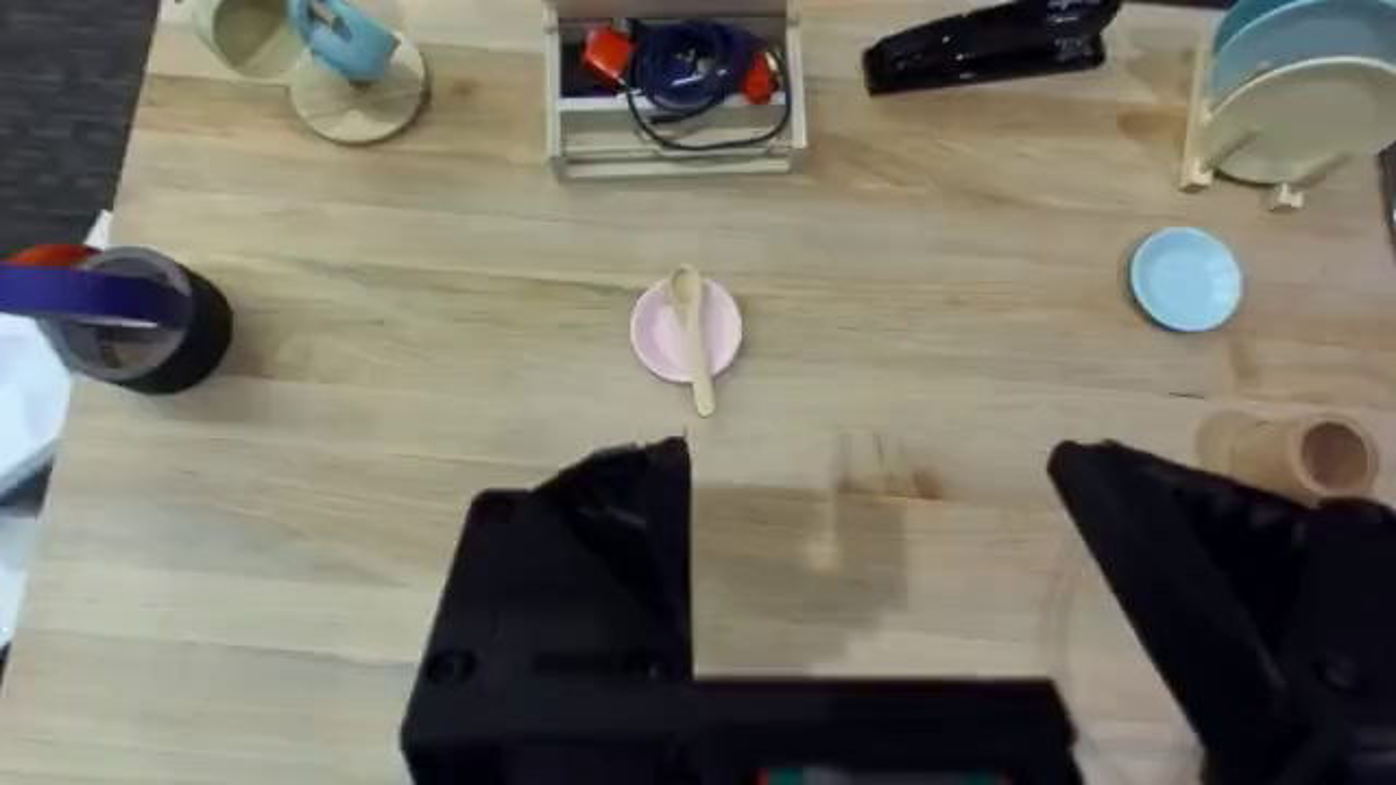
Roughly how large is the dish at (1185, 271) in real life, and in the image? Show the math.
True span ≈ 7.9 cm
Opposite edges: (1130, 279), (1240, 279)
Span in the image = 1240 − 1130 = 110 px
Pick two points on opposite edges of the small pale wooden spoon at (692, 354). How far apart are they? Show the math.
True span ≈ 10.6 cm
Opposite edges: (683, 266), (698, 412)
Span in the image = √((698 − 683)² + (412 − 266)²) = 147 px
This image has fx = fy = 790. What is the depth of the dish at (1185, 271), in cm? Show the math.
Depth = focal length × true span ÷ span in the image = 790 × 7.9 ÷ 110 = 56.7 cm
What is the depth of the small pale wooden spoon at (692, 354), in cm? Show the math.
Depth = focal length × true span ÷ span in the image = 790 × 10.6 ÷ 147 = 57.0 cm
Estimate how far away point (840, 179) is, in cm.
59.8
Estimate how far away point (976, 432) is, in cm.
56.4
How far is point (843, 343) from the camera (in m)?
0.57
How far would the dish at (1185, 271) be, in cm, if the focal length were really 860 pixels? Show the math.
Depth = focal length × true span ÷ span in the image = 860 × 7.9 ÷ 110 = 61.8 cm
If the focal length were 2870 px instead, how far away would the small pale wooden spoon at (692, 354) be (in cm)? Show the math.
Depth = focal length × true span ÷ span in the image = 2870 × 10.6 ÷ 147 = 207.0 cm
